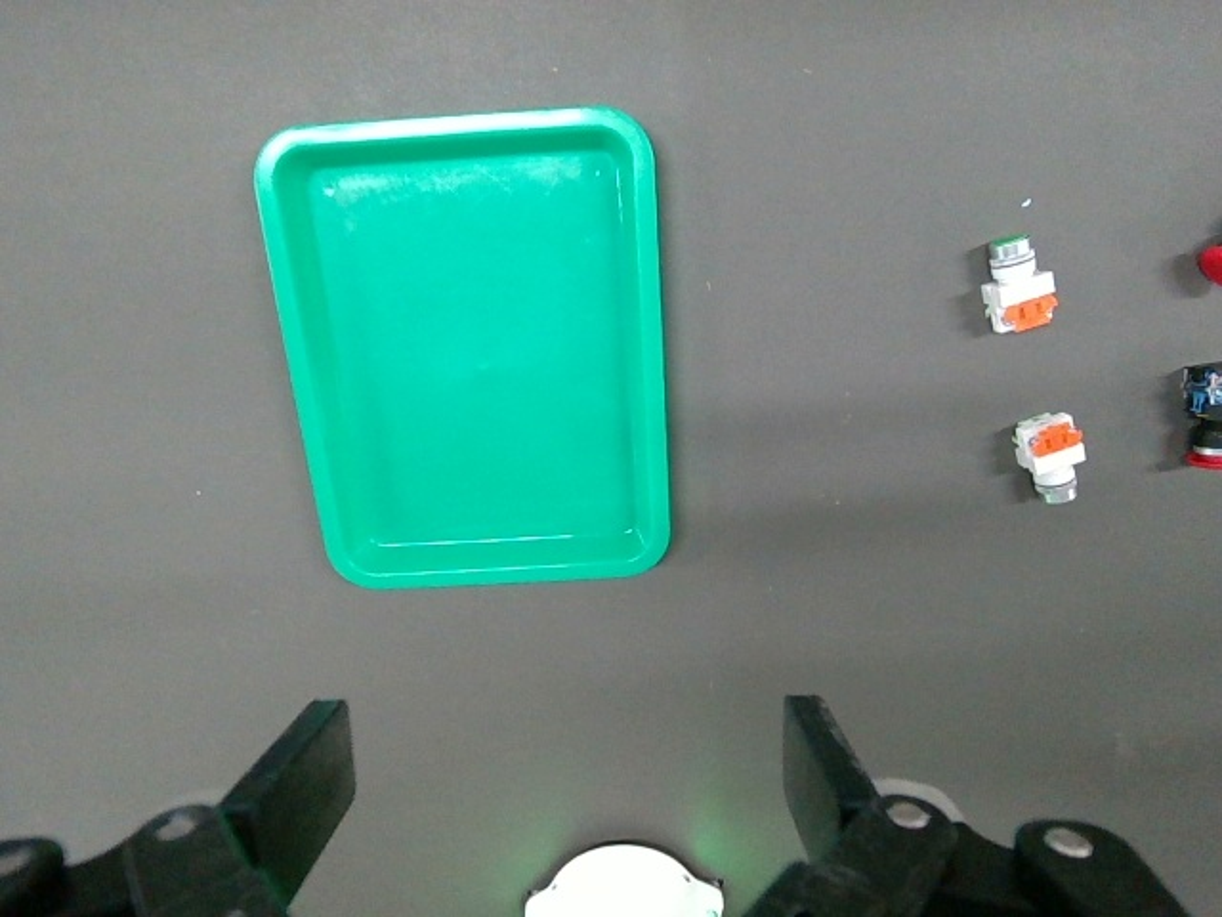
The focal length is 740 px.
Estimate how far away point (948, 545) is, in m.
0.593
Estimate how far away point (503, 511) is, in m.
0.584
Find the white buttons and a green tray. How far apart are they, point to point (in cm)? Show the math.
White buttons: pixel (1020, 289), depth ≈ 50.4 cm
Green tray: pixel (466, 342), depth ≈ 54.4 cm
Offset in the image plane ≈ 38.8 cm
Depth offset = 54.4 - 50.4 = 4.0 cm
Distance = √(offset in the image plane² + depth offset²) = √(38.8² + 4.0²) = 39.0 cm
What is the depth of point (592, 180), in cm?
50.8
